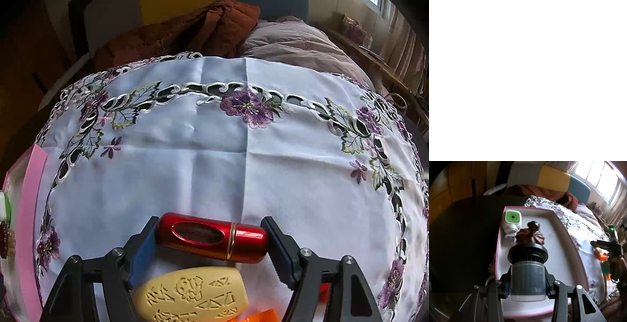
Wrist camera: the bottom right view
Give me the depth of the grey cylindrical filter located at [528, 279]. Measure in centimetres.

7.5

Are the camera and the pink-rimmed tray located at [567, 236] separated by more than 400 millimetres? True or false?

False.

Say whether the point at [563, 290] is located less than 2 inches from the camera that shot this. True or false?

False.

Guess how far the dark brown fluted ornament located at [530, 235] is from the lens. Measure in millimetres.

146

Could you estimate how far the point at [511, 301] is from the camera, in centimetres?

11.2

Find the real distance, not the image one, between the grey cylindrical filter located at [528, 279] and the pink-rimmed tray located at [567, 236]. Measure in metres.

0.185

